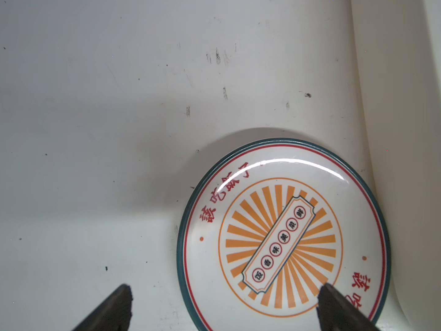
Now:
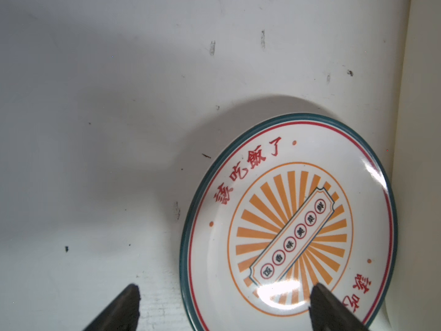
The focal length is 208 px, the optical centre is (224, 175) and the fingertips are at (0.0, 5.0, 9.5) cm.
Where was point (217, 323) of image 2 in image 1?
[220, 324]
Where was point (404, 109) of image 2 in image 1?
[368, 111]
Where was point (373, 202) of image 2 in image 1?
[353, 201]
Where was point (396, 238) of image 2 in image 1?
[386, 232]
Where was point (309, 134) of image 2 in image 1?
[273, 154]
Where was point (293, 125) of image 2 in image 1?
[256, 150]
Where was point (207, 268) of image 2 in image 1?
[203, 276]
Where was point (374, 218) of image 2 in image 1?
[359, 216]
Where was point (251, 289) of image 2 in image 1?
[246, 292]
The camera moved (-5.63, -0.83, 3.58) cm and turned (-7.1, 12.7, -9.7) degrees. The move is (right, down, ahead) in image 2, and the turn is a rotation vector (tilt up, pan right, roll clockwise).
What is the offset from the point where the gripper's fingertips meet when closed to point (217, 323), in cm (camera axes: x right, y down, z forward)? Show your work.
Same point in image 1: (220, 324)
Lens distortion: small
Corrected for the turn = (220, 324) rotated by (7.1, -12.7, 9.7) degrees = (153, 287)
Disparity in x = 153 - 217 = -64 px
Pixels from centre = 153 - 224 = -71 px
Depth = (focal length × move right - pixels from centre × move ahead) / disparity = (208 × (-5.63) - (-71) × 3.58) / (-64) = (-1171.04 - (-254.18)) / (-64) = -916.86 / (-64) = 14.3 cm
Right of the camera ≈ -0.4 cm
Down from the camera ≈ 9.6 cm
From the fingertips = (right, down, depth) - fingertips = (-0.4, 9.6, 14.3) - (0.0, 5.0, 9.5) = (-0.4, 4.6, 4.8) cm
If I closed now, would that point be between the fingertips? no
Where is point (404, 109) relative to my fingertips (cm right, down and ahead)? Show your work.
Same point in image 1: (368, 111)
Lens distortion: small
Corrected for the turn = (368, 111) rotated by (7.1, -12.7, 9.7) degrees = (322, 111)
Disparity in x = 322 - 404 = -82 px
Pixels from centre = 322 - 224 = 98 px
Depth = (focal length × move right - pixels from centre × move ahead) / disparity = (208 × (-5.63) - 98 × 3.58) / (-82) = (-1171.04 - 350.84) / (-82) = -1521.88 / (-82) = 18.6 cm
Right of the camera ≈ 16.2 cm
Down from the camera ≈ -5.5 cm
From the fingertips = (right, down, depth) - fingertips = (16.2, -5.5, 18.6) - (0.0, 5.0, 9.5) = (16.2, -10.5, 9.1) cm
If I closed now, would that point be between the fingertips? no
